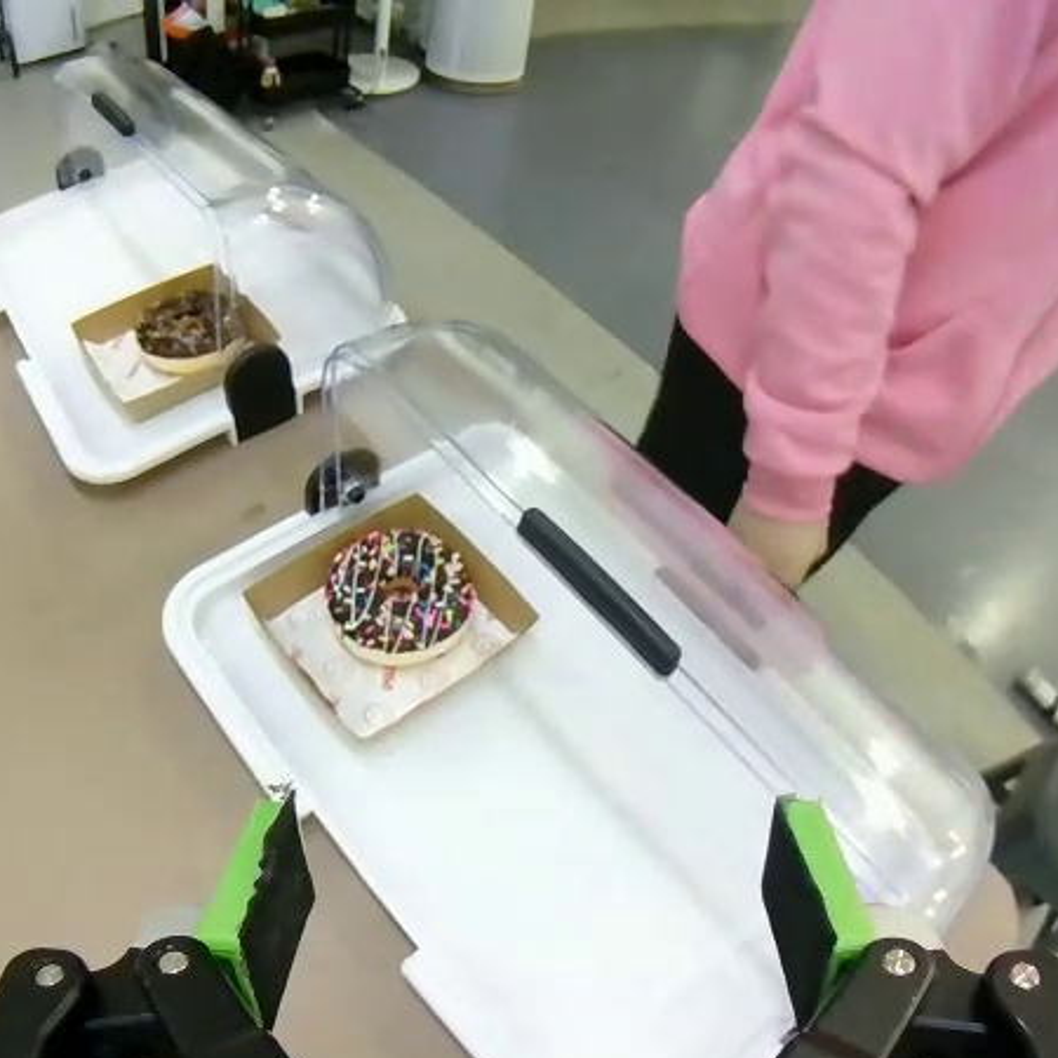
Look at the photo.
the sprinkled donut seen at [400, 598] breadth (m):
0.09
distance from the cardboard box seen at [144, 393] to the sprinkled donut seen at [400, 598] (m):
0.28
